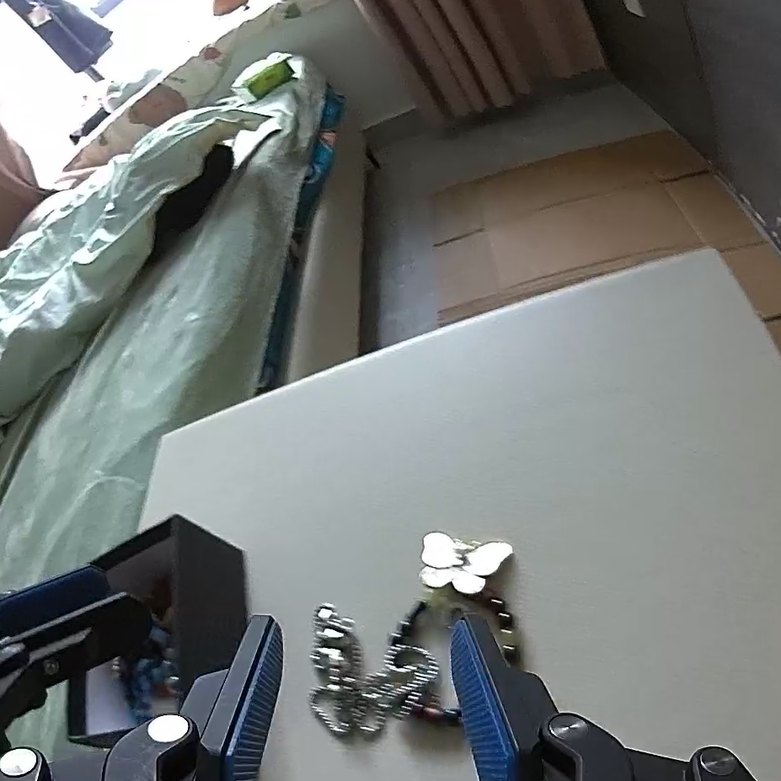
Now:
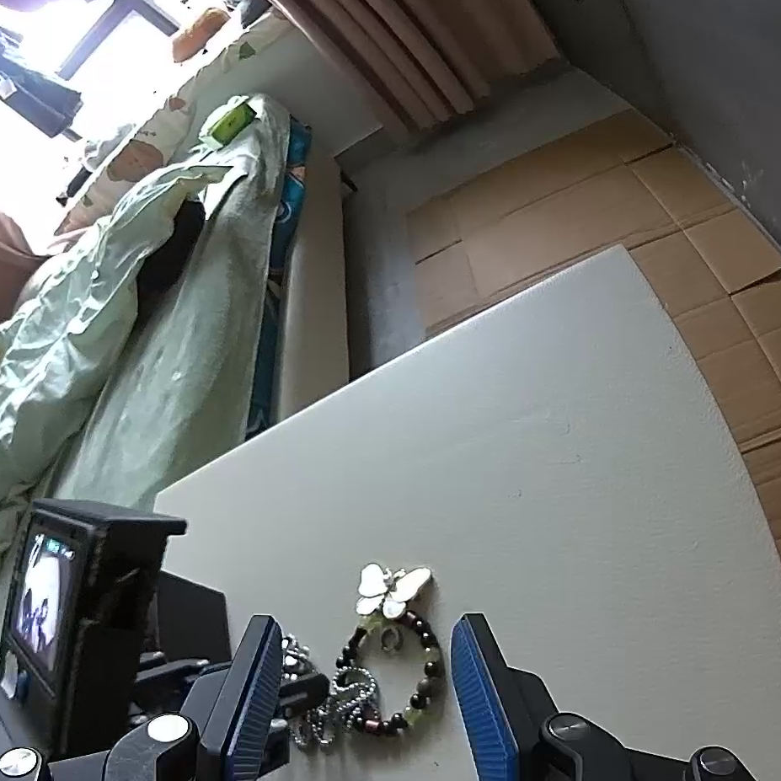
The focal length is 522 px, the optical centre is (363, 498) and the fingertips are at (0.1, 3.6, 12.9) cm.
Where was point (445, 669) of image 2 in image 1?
[521, 655]
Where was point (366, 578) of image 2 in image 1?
[431, 547]
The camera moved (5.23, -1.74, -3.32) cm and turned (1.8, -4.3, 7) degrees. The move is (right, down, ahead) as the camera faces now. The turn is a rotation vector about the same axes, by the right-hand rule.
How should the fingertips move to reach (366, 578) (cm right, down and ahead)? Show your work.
Same point in image 1: (431, 547)
Lens distortion: small
With the camera's turn undone = (431, 547) rotated by (-1.8, 4.3, -7) degrees = (478, 553)
Shift in x = 478 − 366 = 112 px
Pixels from centre = 478 − 363 = 115 px
Depth = (focal length × move right − pixels from centre × move ahead) / shift = (522 × 5.23 − 115 × (-3.32)) / 112 = (2730.06 − (-381.8)) / 112 = 3111.86 / 112 = 27.8 cm
Right of the camera = (x − centre x) × depth / focal length = (366 − 363) × 27.8 / 522 = 0.2 cm
Down from the camera = (y − centre y) × depth / focal length = (578 − 498) × 27.8 / 522 = 4.3 cm
From the fingertips = (right, down, depth) − fingertips = (0.2, 4.3, 27.8) − (0.1, 3.6, 12.9) = (0.1, 0.7, 14.9) cm
Between the fingers? no
